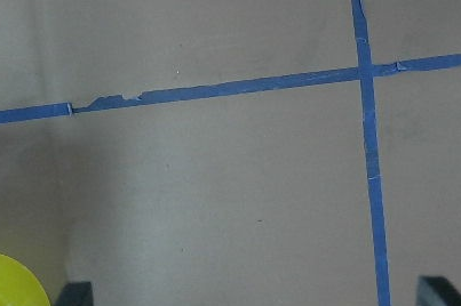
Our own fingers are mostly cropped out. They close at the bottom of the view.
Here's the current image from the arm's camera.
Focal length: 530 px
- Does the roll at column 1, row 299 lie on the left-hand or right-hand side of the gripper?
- Left.
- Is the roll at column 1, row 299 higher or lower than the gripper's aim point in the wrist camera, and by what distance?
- 108 mm down.
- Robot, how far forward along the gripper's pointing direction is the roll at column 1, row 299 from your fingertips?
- About 219 mm.
